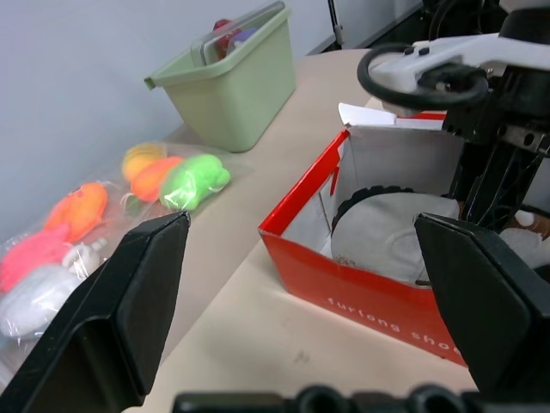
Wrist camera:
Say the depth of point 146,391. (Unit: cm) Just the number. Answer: 6.8
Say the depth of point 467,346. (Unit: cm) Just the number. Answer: 7.6
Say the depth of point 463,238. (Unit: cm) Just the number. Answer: 7.9
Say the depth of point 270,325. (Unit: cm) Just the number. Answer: 28.1
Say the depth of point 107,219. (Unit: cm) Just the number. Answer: 45.0
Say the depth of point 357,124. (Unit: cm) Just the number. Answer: 28.8
